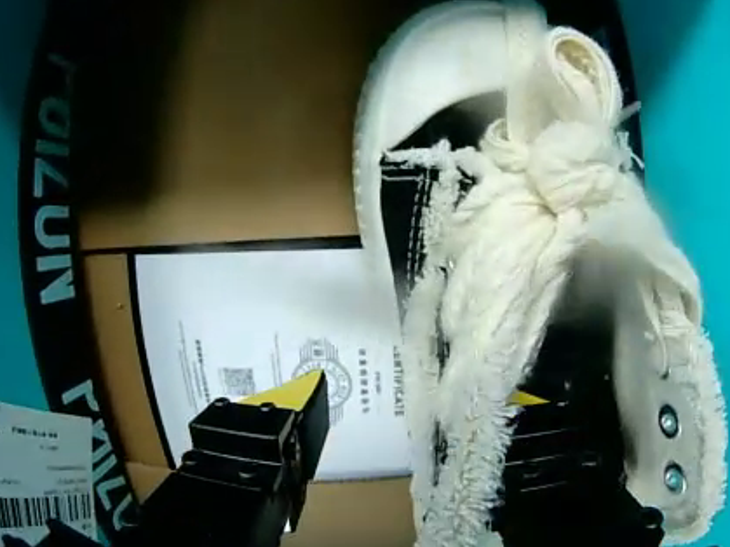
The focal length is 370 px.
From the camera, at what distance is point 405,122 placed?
94mm

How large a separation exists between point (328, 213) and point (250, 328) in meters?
0.06

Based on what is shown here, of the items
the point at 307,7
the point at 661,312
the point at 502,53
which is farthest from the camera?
the point at 307,7

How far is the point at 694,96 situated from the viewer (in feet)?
0.26

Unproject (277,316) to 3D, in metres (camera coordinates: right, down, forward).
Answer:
(-0.035, 0.018, 0.146)

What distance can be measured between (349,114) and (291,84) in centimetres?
2.8

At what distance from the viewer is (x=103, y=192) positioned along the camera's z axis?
0.14m

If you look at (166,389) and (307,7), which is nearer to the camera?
(307,7)

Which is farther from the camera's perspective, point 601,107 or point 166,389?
point 166,389

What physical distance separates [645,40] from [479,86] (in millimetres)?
93

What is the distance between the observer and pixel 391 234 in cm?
9.9

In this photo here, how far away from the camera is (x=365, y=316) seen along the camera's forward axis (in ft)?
0.48

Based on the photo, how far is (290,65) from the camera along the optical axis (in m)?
0.13

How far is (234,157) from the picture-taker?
5.42 inches

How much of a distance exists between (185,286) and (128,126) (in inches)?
3.12

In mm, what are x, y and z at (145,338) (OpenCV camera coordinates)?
(-102, 32, 147)

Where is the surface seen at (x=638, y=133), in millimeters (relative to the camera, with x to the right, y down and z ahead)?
(111, -56, 112)

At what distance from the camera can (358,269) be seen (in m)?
0.14

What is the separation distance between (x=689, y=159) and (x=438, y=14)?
0.10 meters

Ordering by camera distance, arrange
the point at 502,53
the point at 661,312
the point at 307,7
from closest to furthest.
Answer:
the point at 661,312
the point at 502,53
the point at 307,7

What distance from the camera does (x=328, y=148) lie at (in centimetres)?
13.7

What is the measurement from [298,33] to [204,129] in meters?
0.06

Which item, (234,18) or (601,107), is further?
(234,18)
